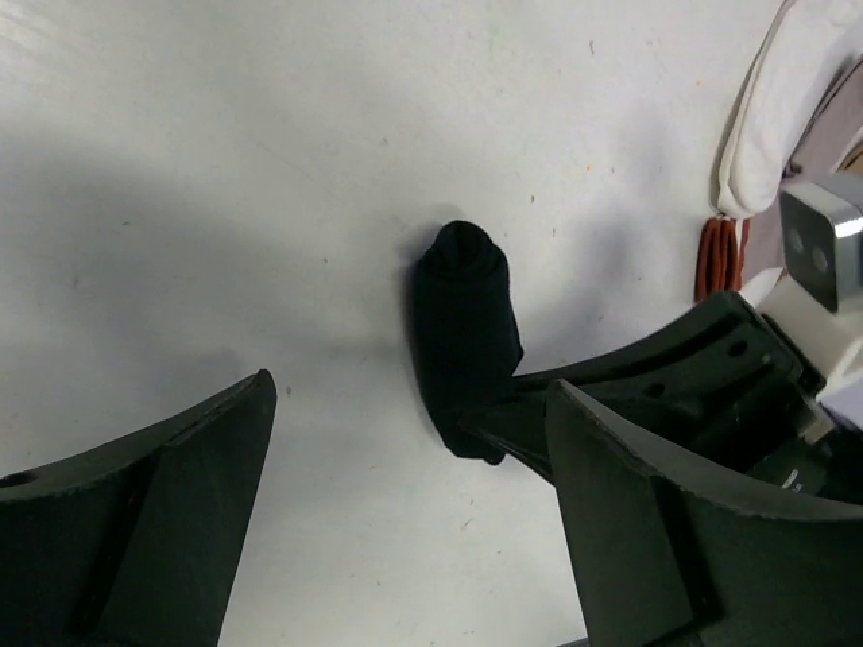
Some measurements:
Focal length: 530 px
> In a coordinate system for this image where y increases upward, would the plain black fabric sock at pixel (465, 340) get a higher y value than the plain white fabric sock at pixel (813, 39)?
no
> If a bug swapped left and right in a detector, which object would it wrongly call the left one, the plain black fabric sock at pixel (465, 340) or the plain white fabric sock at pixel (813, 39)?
the plain white fabric sock
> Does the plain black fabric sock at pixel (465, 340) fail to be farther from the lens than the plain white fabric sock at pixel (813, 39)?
yes
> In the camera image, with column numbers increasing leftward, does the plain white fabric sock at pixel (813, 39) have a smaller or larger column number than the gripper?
smaller
